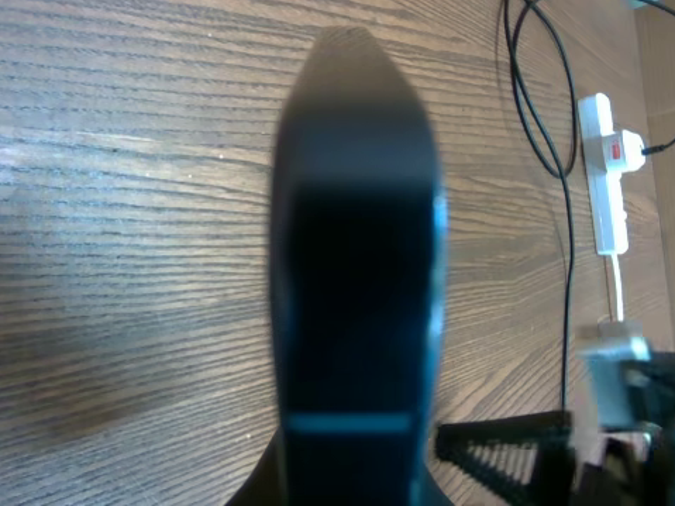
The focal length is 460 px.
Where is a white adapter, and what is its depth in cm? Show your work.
Location: (613, 158)
Edge pixels: (606, 96), (627, 249)
Apparent span = sqrt((627 - 606)**2 + (249 - 96)**2) = 154 px
True span ~ 20.0 cm
Distance from the camera = focal length * true span / apparent span = 460 * 20.0 / 154 = 59.7 cm
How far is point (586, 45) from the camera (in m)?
0.636
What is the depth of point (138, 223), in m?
0.186
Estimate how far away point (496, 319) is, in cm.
38.7
